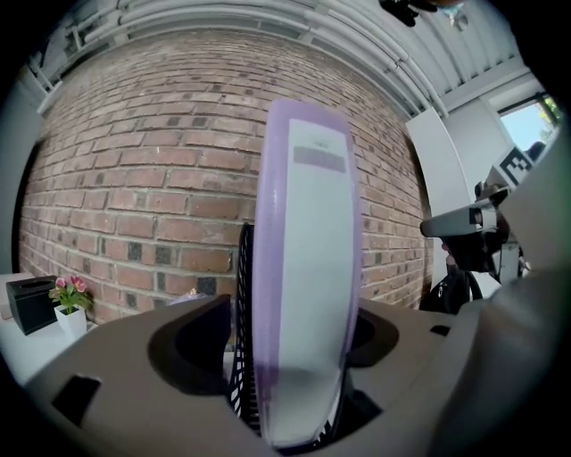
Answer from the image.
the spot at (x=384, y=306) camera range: 7.2 centimetres
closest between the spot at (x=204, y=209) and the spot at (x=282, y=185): the spot at (x=282, y=185)
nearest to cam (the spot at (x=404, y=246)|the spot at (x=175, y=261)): the spot at (x=175, y=261)
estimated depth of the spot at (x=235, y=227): 28.6 centimetres
